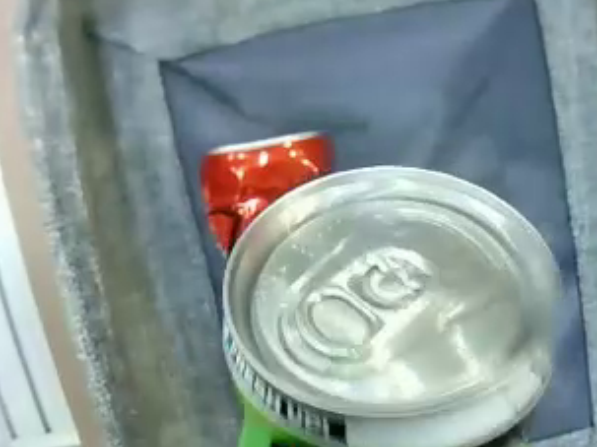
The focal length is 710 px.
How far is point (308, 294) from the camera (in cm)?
12.4
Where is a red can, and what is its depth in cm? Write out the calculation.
Location: (247, 178)
Edges: (207, 211), (305, 133)
Apparent span = √((305 - 207)² + (211 - 133)²) = 125 px
Actual span ≈ 4.6 cm
Distance = focal length × actual span / apparent span = 710 × 4.6 / 125 = 26.1 cm
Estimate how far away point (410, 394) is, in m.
0.115
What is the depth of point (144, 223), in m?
0.296
